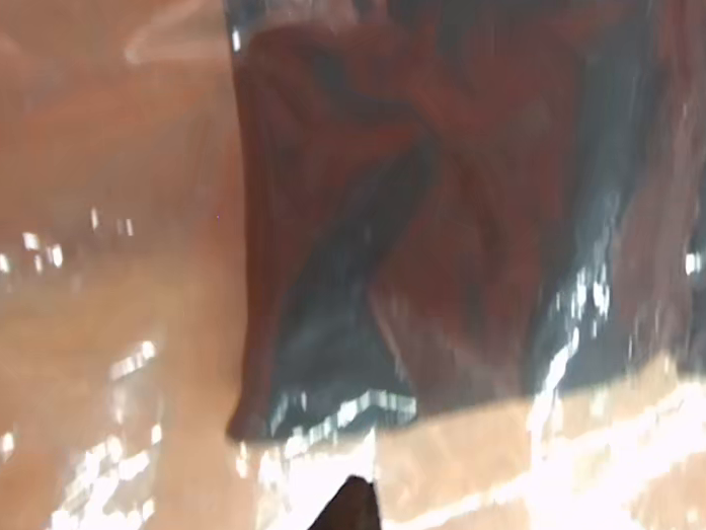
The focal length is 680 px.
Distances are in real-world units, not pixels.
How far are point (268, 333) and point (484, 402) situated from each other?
2.33 inches

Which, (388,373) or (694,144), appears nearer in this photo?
(694,144)

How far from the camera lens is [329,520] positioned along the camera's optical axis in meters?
0.09

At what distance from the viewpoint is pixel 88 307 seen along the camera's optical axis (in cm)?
20.2

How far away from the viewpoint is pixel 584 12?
0.15 metres

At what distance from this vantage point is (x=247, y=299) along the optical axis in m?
0.20

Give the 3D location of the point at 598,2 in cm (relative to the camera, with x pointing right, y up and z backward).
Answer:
(5.8, 5.9, -15.0)

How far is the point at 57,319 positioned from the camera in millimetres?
203

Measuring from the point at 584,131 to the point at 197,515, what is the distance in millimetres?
137

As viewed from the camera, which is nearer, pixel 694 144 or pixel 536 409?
pixel 694 144

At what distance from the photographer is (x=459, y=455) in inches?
8.17

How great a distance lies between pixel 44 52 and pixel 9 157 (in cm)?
2.6

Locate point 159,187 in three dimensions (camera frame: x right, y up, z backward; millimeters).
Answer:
(-48, 21, -198)

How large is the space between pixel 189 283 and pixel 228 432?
3.8 centimetres

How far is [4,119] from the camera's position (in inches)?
7.75

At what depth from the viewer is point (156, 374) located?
204 millimetres

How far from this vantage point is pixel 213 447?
207mm

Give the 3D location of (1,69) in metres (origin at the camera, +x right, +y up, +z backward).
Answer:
(-0.084, 0.048, -0.196)

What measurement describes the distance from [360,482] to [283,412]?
3.42 inches

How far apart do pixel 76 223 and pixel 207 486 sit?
72 millimetres
